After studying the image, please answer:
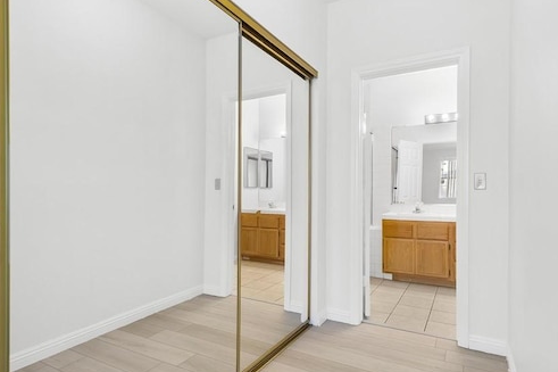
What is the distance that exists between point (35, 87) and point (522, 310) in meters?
2.19

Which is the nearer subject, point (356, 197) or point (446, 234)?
point (356, 197)

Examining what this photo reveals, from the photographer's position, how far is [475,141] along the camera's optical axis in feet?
7.60

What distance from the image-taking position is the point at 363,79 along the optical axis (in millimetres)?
2761

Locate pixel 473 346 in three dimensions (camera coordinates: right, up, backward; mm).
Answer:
(1293, -1068, -2284)

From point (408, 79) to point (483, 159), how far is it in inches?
90.4

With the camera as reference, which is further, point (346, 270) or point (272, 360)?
point (346, 270)

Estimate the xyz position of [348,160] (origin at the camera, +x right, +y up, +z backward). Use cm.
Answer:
(55, 20, -273)

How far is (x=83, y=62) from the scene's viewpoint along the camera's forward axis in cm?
115

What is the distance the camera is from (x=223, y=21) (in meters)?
1.74

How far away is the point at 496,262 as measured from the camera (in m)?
2.25

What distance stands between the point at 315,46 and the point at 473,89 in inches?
45.8

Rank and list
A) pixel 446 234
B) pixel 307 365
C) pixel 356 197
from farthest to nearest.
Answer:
1. pixel 446 234
2. pixel 356 197
3. pixel 307 365

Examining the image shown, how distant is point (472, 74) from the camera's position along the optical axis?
235 centimetres

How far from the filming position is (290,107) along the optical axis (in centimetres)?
246

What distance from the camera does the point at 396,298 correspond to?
3.40 m

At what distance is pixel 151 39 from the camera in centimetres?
142

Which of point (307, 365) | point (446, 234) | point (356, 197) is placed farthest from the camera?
point (446, 234)

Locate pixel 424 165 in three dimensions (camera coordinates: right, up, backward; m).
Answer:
(1.81, 0.25, -4.31)

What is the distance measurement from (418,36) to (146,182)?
86.5 inches

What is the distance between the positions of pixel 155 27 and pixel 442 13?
80.3 inches

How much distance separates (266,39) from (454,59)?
1332mm

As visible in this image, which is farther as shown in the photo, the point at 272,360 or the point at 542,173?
the point at 272,360
